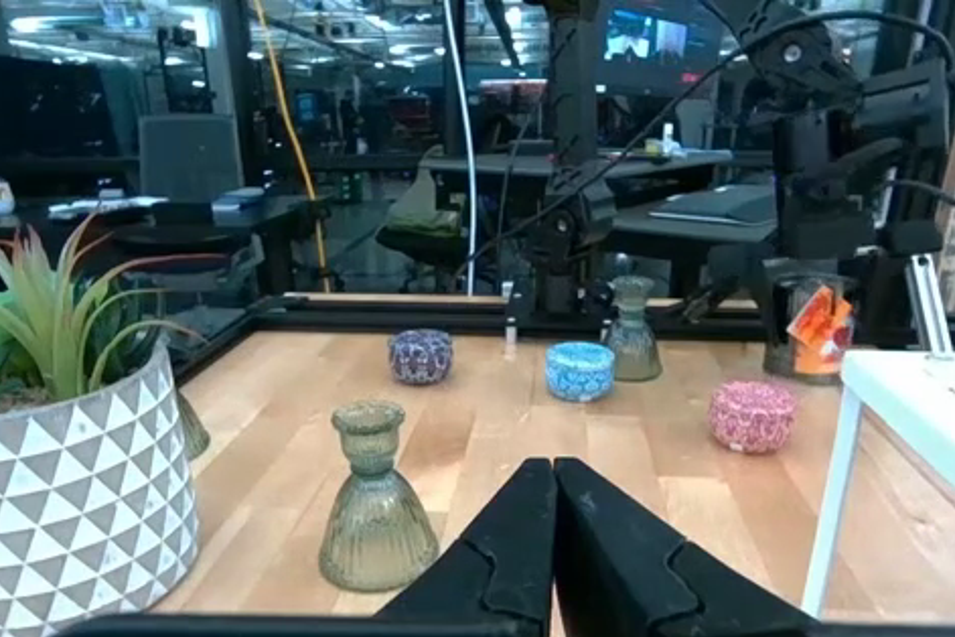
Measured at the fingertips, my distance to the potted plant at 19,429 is 10.7 in.
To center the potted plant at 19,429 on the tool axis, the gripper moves 8.4 in left and 2.5 in down.
